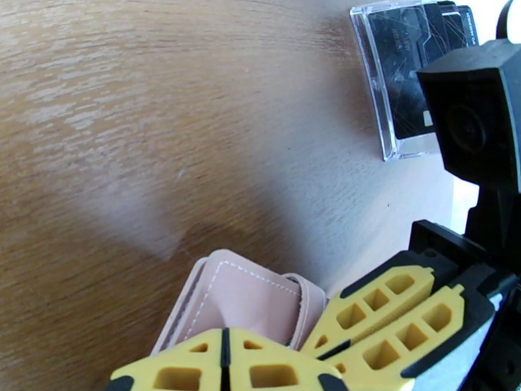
The Euclidean distance from the gripper fingertips to the pink card holder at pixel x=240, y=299 is 0.012m.
